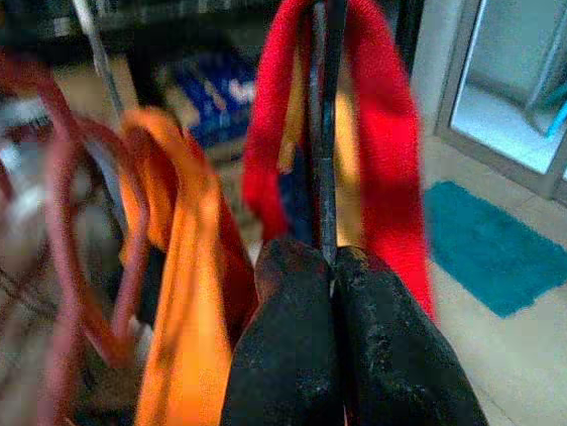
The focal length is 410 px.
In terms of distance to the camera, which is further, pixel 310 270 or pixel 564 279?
pixel 564 279

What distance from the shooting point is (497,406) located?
812mm

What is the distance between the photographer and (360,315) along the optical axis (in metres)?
0.067

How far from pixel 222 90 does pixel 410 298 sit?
962 mm

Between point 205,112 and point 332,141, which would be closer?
point 332,141

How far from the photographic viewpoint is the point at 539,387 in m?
0.828

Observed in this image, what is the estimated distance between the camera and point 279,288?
0.073 metres

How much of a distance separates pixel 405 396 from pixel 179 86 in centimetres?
100.3

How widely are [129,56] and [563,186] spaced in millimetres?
1228

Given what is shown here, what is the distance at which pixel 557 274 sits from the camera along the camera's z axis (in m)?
1.016

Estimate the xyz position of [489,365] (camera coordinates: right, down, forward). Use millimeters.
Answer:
(453, 336, 871)

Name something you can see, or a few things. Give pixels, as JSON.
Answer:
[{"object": "red garment", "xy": [376, 131]}, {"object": "black hanger", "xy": [323, 102]}]

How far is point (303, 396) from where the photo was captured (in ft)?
0.182

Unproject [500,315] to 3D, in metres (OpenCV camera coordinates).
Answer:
(0.522, 0.246, 0.953)

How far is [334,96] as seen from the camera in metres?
0.104

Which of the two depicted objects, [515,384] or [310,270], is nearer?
[310,270]

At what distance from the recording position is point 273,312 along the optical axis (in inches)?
2.65
